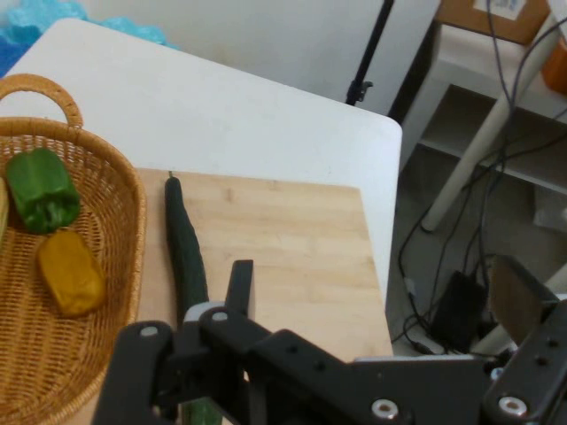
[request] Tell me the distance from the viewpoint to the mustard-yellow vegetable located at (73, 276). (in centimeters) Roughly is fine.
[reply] It's roughly 53 centimeters from the lens.
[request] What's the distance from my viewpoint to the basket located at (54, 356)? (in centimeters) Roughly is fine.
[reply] Looks like 52 centimeters.
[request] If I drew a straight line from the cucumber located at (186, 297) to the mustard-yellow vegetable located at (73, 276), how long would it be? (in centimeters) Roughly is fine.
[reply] Best guess: 11 centimeters.
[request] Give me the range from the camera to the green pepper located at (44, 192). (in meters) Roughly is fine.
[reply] I'd say 0.57 meters.
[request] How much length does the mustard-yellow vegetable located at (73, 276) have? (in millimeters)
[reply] Looks like 89 millimeters.
